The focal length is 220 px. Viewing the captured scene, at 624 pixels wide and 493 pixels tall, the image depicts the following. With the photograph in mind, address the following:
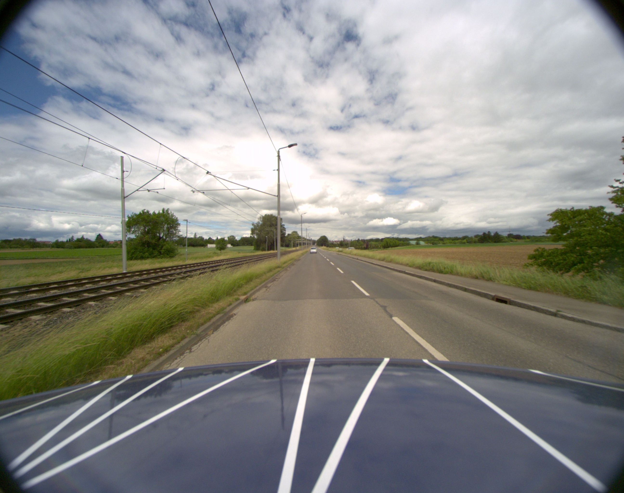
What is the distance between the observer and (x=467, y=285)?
8.78 metres

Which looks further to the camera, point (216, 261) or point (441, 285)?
point (216, 261)

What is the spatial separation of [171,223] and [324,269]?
31.7 m

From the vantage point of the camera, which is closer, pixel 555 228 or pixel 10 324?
pixel 10 324

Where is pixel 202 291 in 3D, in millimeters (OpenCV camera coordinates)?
(-2747, 1066, 5446)

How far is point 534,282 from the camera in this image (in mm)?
7594

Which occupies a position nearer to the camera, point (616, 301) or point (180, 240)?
point (616, 301)

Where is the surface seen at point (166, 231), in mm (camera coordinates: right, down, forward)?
(-23441, -2738, 34912)

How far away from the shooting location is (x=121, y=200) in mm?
16014

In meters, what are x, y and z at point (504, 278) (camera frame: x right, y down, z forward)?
(7.66, 1.18, 8.77)

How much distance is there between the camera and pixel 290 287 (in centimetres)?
941

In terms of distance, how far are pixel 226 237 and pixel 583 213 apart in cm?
6002

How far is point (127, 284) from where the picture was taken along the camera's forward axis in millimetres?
10008

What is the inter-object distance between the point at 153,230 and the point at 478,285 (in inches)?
1569

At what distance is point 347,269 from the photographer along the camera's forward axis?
52.2ft

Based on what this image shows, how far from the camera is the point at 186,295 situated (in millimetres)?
4318

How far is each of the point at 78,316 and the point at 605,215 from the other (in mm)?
19735

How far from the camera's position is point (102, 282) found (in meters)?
11.8

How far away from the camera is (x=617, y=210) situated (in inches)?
299

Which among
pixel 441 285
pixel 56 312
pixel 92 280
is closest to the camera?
pixel 56 312

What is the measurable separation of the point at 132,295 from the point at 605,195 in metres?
22.5

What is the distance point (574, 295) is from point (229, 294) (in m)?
10.2

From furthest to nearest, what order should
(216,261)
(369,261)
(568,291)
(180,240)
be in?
(180,240)
(216,261)
(369,261)
(568,291)
